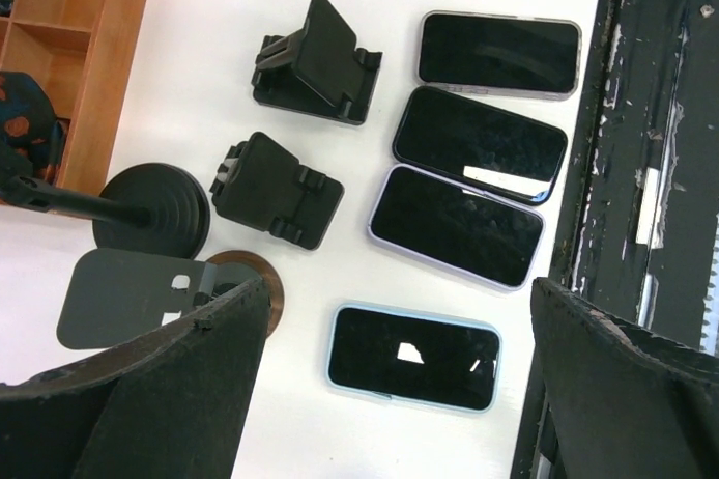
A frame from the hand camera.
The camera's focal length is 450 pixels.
camera-to-blue-cased phone distance = 39.3 centimetres
camera-to-table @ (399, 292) distance = 40.9 centimetres
the blue-cased phone real-world length = 14.5 centimetres
the blue-cased phone measured width = 6.9 centimetres
